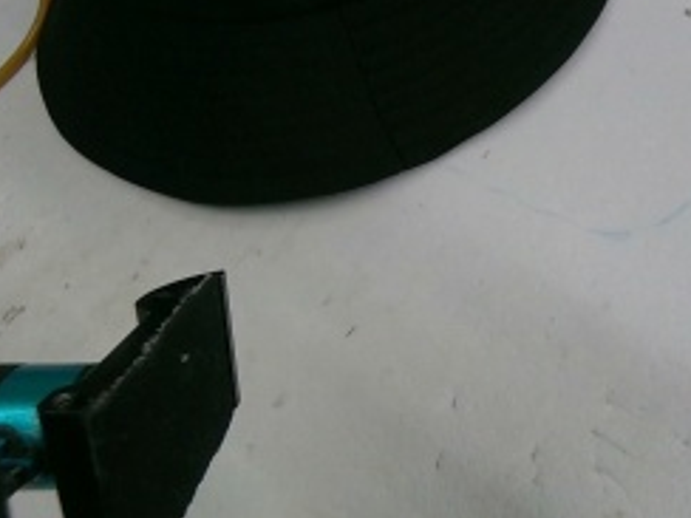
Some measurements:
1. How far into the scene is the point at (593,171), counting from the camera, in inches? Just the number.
8.6
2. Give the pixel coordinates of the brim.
(321,72)
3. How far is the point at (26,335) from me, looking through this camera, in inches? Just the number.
9.0
